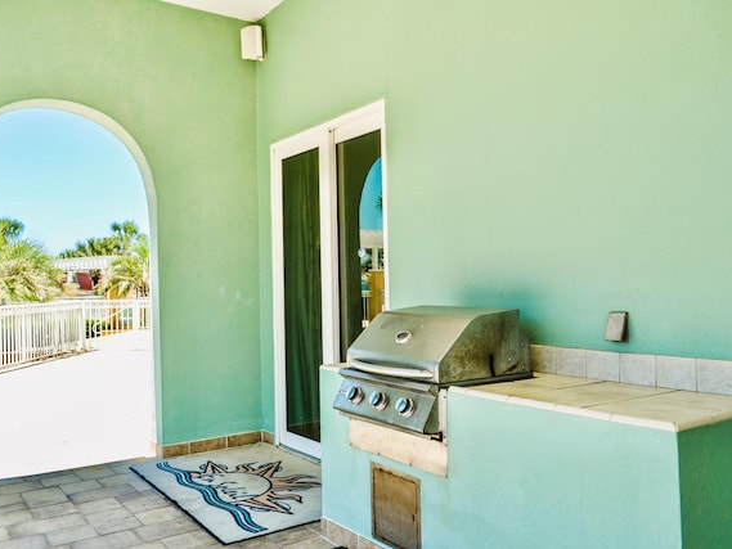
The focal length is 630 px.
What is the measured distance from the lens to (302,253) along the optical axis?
4.74 m

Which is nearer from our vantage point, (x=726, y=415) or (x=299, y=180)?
(x=726, y=415)

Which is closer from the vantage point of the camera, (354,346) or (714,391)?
(714,391)

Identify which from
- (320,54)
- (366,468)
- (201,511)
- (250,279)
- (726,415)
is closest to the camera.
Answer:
(726,415)

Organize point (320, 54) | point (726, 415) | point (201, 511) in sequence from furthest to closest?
1. point (320, 54)
2. point (201, 511)
3. point (726, 415)

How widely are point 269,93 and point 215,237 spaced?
3.98 feet

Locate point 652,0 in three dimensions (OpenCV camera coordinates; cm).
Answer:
(107, -102, 237)

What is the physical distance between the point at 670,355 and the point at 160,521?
2670 mm

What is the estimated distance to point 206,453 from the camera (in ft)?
15.6

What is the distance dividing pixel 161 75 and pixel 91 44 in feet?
1.67

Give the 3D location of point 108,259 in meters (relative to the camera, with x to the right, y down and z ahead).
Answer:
(-8.51, -0.51, 20.68)

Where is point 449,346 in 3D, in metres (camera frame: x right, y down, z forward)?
(0.32, 0.28, 2.43)

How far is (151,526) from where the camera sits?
10.8ft

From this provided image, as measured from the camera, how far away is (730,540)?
73.3 inches

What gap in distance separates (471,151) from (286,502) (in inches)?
87.3

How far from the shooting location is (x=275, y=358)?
16.2 ft

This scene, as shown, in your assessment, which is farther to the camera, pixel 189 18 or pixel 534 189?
pixel 189 18

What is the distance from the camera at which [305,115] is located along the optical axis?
4.51 meters

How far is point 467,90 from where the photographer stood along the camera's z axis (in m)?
3.17

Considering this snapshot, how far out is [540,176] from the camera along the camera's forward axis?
2810mm

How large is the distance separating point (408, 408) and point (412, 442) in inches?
6.5

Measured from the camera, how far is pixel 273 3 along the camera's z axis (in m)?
4.75

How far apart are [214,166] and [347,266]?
4.78 ft
